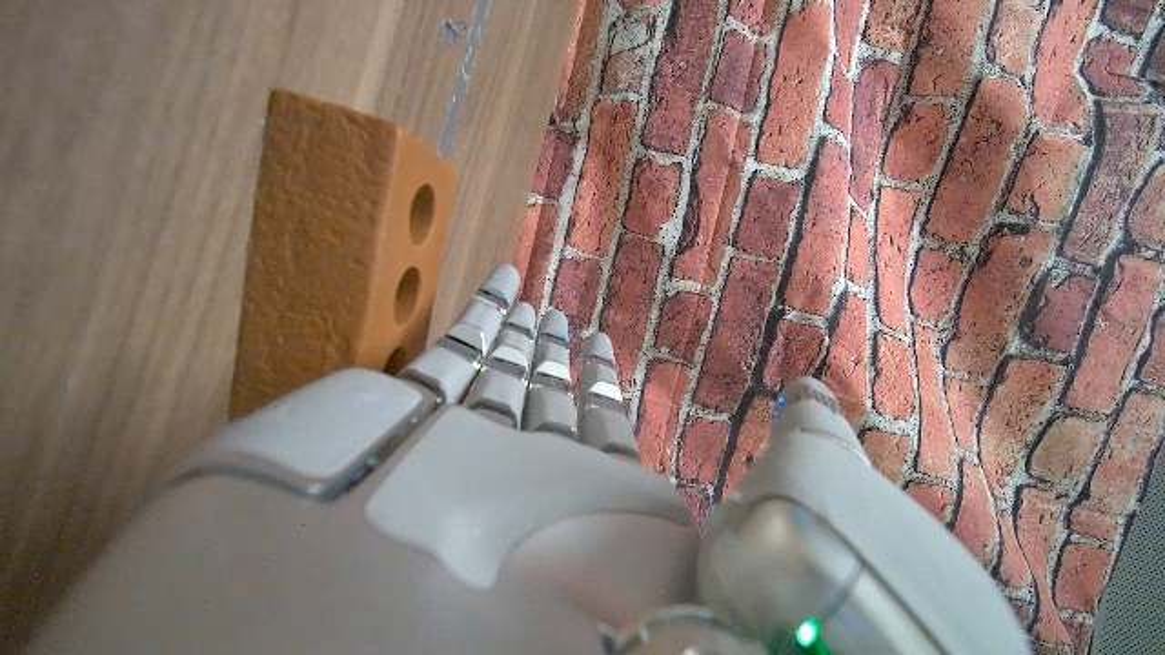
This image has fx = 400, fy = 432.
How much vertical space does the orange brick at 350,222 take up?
about 3.9 centimetres
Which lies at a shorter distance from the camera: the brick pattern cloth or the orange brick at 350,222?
the orange brick
